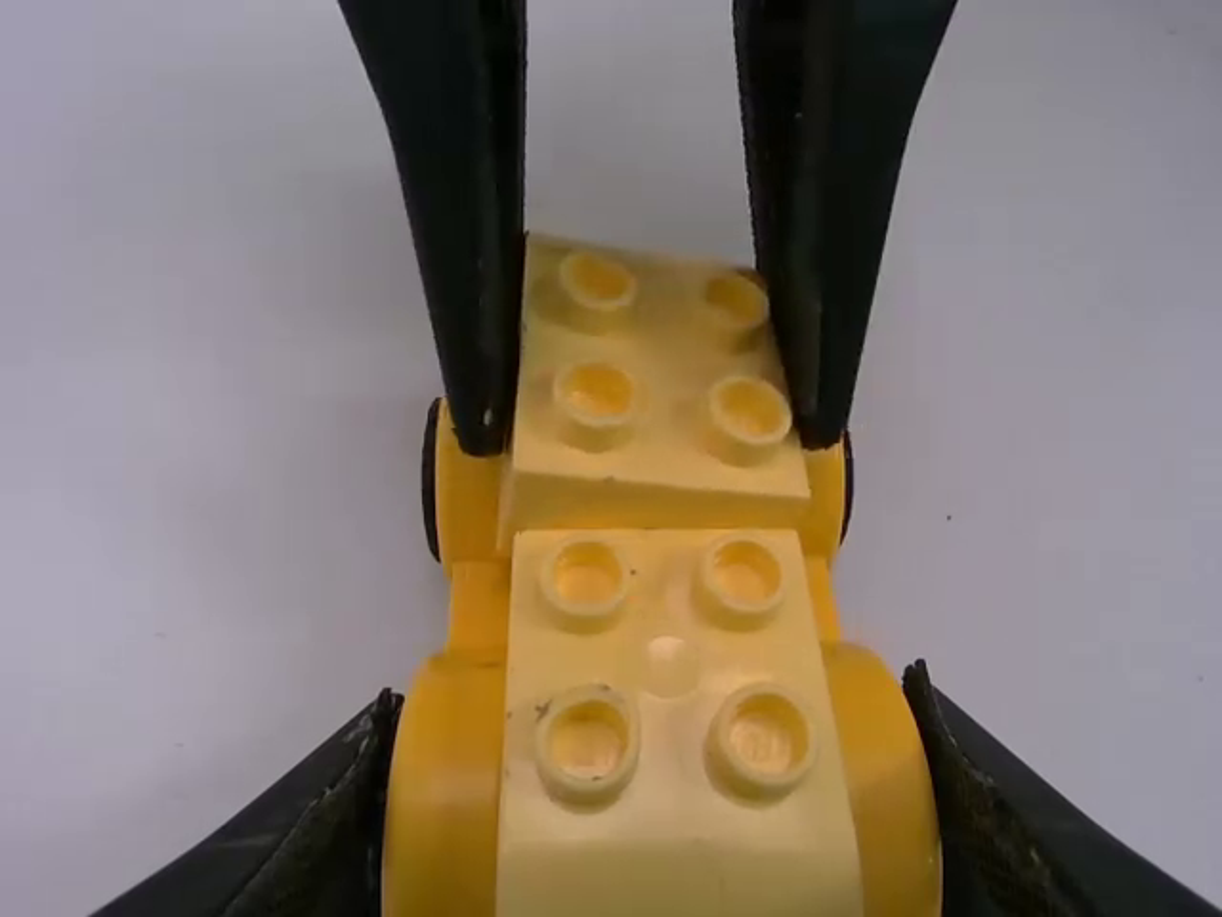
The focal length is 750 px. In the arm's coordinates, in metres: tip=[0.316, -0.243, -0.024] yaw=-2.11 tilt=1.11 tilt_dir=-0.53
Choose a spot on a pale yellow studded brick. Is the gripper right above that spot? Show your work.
Pale yellow studded brick: at (669, 660)
Where the gripper would land: (631, 736)
Offset right in the image ≈ 0.004 m
Offset up in the image ≈ 0.000 m
Image right, in the arm's axes = (cos(yaw), sin(yaw)) = (cos(-2.11), sin(-2.11)) = (-0.513, -0.858)
Image up, in the arm's axes = (-sin(yaw), cos(yaw)) = (0.858, -0.513)
Move = offset right · image right + offset up · image up = 0.004 · (-0.513, -0.858) + 0.000 · (0.858, -0.513) = (-0.002, -0.003) m
Target = tip + move = (0.316, -0.243) + (-0.002, -0.003) = (0.314, -0.246) m
Length of the move = √((-0.002)² + (-0.003)²) = 0.004 m
Lined up (within 0.02 m)? 0.004 < 0.02, so yes
